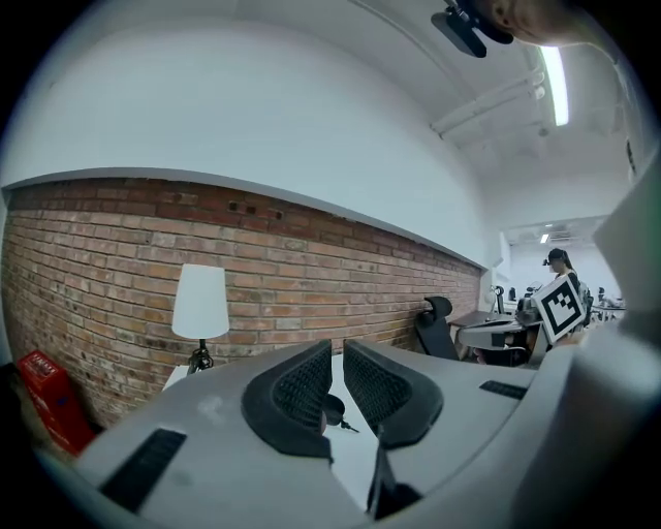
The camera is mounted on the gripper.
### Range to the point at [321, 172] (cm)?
56.7 centimeters

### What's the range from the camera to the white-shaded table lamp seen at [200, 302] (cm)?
30.1 centimeters

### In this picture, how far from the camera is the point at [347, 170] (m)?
0.624 meters

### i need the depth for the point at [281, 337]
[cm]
61.5 centimeters

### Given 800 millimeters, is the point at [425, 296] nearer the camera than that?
No

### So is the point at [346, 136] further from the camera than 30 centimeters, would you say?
Yes

